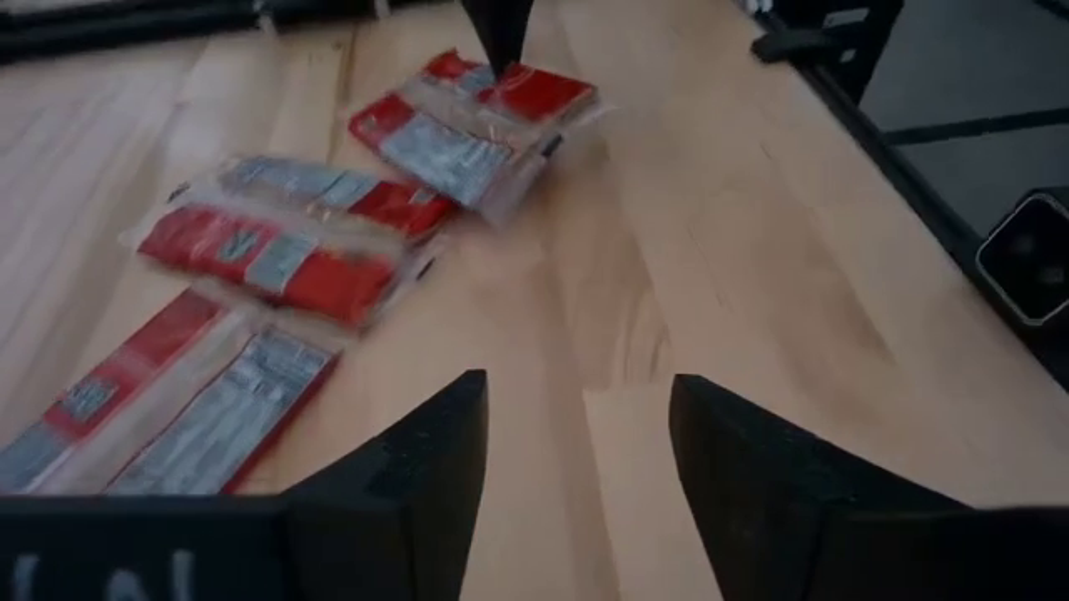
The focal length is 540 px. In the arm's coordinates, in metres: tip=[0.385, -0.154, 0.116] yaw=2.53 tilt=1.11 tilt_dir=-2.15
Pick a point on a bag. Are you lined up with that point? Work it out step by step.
Bag: pixel (197, 389)
Where the gripper would land if lowered vertically: (588, 577)
Gap right in the picture ≈ -0.171 m
Gap up in the picture ≈ 0.077 m
Picture right, in the arm's axes = (cos(yaw), sin(yaw)) = (cos(2.53), sin(2.53)) = (-0.819, 0.574)
Picture up, in the arm's axes = (-sin(yaw), cos(yaw)) = (-0.574, -0.819)
Move = gap right × picture right + gap up × picture up = -0.171 × (-0.819, 0.574) + 0.077 × (-0.574, -0.819) = (0.096, -0.161) m
Goal = tip + move = (0.385, -0.154) + (0.096, -0.161) = (0.481, -0.315) m
Length of the move = √(0.096² + (-0.161)²) = 0.187 m
Lined up (within 0.02 m)? 0.187 ≥ 0.02, so no
